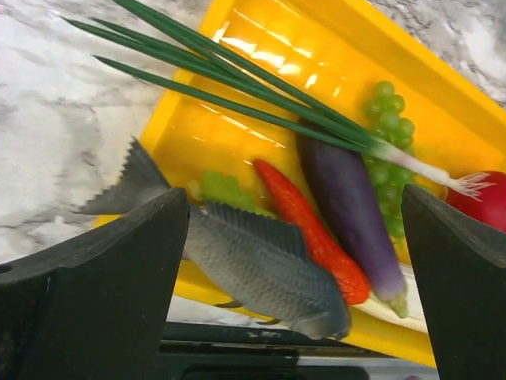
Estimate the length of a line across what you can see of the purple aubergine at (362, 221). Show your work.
Actual size ≈ 4.1 cm
Endpoints: (334, 233), (381, 214)
Apparent size = √((381 − 334)² + (233 − 214)²) = 51 px
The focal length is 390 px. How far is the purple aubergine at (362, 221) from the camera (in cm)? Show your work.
Distance from the camera = focal length × actual size ÷ apparent size = 390 × 4.1 ÷ 51 = 31.4 cm
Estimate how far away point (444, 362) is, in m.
0.103
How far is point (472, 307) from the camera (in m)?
0.084
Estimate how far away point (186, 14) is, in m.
0.297
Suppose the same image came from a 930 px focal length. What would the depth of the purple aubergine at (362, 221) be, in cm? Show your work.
Distance from the camera = focal length × actual size ÷ apparent size = 930 × 4.1 ÷ 51 = 74.8 cm
